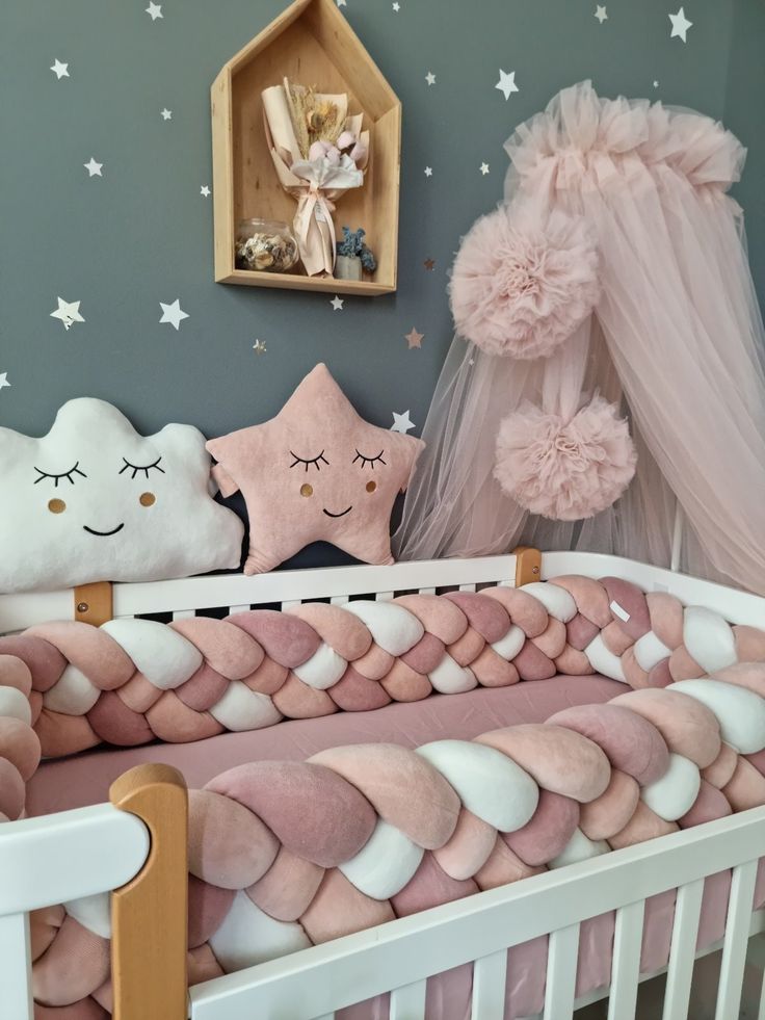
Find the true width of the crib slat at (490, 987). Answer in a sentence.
I'd say 4 cm.
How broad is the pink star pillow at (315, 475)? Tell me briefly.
Approximately 35 cm.
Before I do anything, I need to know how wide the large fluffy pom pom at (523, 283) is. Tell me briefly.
Something like 27 cm.
